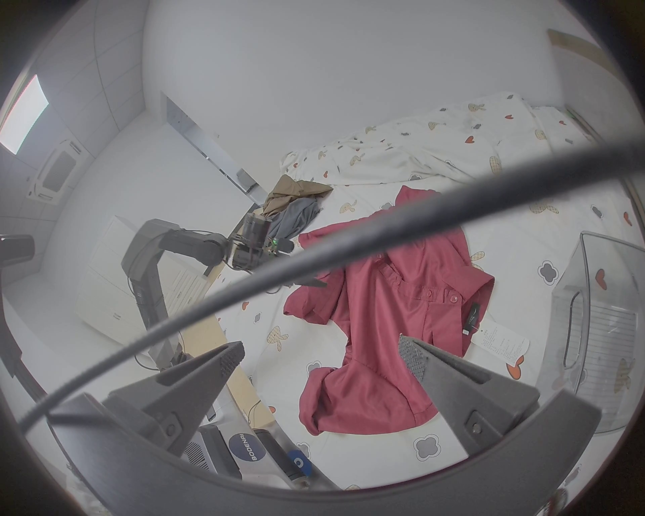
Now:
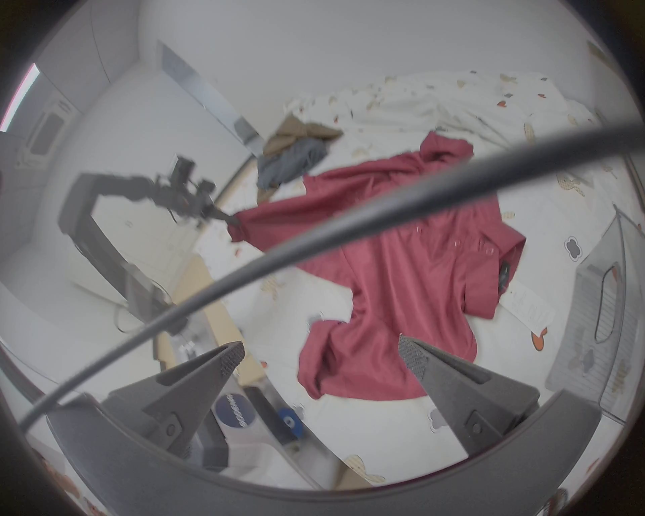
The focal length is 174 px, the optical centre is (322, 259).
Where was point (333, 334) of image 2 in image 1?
[326, 378]
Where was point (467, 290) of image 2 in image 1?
[434, 337]
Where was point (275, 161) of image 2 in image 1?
[274, 221]
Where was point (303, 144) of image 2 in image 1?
[297, 203]
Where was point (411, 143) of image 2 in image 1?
[389, 198]
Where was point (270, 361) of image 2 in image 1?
[277, 406]
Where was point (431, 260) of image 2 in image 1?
[408, 310]
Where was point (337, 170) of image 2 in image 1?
[328, 227]
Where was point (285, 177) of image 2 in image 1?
[283, 236]
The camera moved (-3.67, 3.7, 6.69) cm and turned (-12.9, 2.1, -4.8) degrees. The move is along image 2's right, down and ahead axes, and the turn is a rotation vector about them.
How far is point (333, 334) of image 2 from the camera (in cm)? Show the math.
Same point in image 1: (326, 378)
Lens distortion: too large to triangulate
Depth by eye ≈ 25.9 cm
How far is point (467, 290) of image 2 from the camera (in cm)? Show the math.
Same point in image 1: (434, 337)
Lens distortion: too large to triangulate
Depth by eye ≈ 19.2 cm
